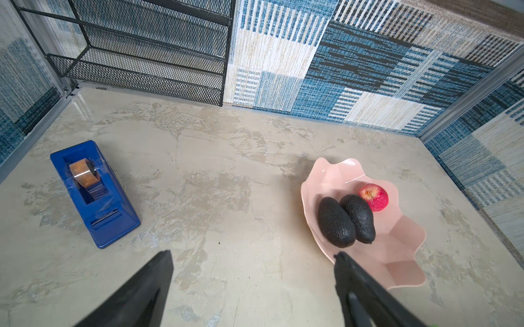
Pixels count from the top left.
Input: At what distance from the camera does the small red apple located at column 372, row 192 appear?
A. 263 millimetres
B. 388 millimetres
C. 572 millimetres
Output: B.
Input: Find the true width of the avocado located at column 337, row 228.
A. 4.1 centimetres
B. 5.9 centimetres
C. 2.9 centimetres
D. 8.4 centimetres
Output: B.
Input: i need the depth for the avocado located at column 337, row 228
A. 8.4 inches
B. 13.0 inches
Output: B.
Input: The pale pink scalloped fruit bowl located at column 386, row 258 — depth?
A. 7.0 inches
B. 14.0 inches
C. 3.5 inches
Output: B.
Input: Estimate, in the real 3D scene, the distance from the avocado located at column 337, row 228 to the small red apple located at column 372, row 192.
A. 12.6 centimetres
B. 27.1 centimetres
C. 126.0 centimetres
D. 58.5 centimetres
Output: A.
